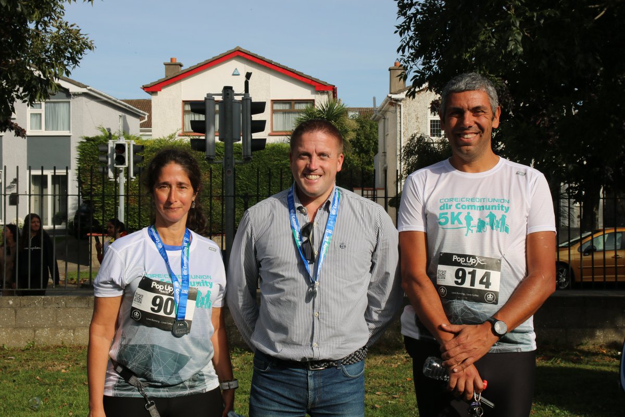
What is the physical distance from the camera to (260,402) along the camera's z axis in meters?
2.99

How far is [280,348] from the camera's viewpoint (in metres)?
2.93

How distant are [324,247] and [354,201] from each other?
300 mm

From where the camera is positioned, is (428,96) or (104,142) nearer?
(104,142)

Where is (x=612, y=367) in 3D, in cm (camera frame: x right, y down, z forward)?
(348, 184, 761)

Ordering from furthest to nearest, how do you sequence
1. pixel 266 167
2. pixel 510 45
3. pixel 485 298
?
pixel 266 167 > pixel 510 45 > pixel 485 298

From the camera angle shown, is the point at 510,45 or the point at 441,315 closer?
the point at 441,315

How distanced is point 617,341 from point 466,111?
659 centimetres

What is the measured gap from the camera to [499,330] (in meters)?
2.73

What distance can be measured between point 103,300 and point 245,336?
2.48 ft

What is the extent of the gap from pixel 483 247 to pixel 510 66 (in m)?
5.47

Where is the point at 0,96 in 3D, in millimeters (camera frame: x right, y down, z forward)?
(-4328, -1551, 9109)

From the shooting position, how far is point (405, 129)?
1371 inches

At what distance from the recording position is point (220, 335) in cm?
311

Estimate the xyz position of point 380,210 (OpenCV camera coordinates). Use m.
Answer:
(0.33, 0.01, 3.17)

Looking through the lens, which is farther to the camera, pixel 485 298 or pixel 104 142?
pixel 104 142

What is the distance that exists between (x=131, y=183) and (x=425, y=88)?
372 inches

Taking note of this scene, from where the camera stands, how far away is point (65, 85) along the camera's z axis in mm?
29406

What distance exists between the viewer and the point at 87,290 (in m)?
9.01

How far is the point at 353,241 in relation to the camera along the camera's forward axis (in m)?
3.03

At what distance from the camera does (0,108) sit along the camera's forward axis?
30.1 ft

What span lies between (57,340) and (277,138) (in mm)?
24280

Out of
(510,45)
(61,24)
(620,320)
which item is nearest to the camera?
(510,45)
